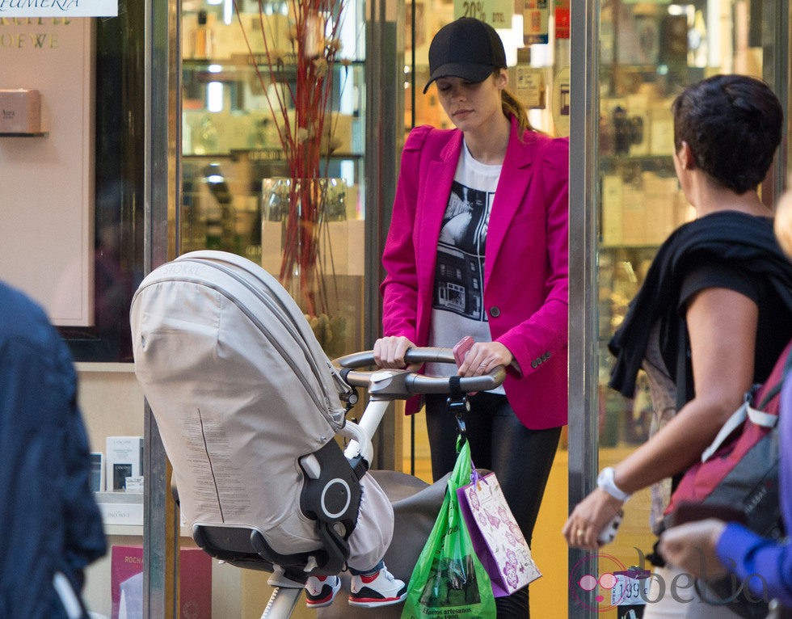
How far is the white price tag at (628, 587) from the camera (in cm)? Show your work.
Opposite edges: (612, 587), (649, 587)
Physical span: about 9.5 cm
Span in the image = 649 - 612 = 37 px
Focal length: about 2340 px
Distance from the camera = focal length * physical span / span in the image = 2340 * 9.5 / 37 = 600.8 cm
